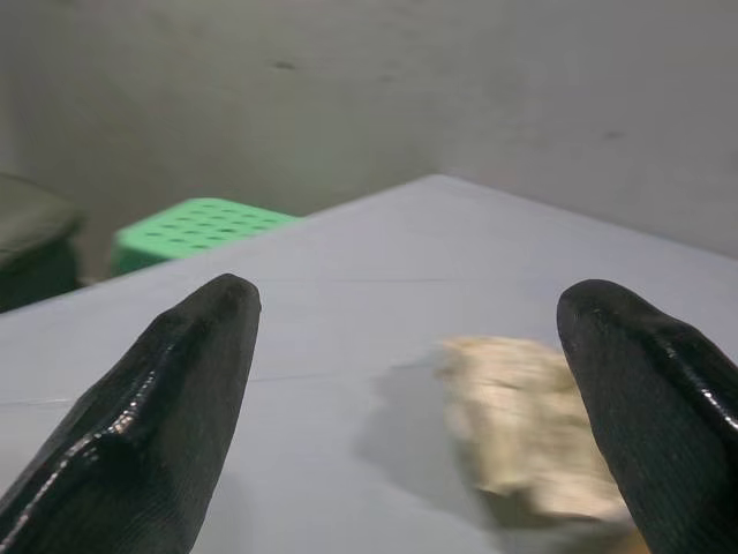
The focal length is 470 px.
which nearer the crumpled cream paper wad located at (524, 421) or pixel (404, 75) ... The crumpled cream paper wad located at (524, 421)
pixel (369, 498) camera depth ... 163 mm
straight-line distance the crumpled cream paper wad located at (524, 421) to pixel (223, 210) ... 707 mm
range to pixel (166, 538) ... 65 mm
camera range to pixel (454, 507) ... 165 mm
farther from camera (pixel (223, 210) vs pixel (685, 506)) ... Pixel (223, 210)
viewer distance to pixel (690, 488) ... 64 mm
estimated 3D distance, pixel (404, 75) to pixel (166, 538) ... 833 mm
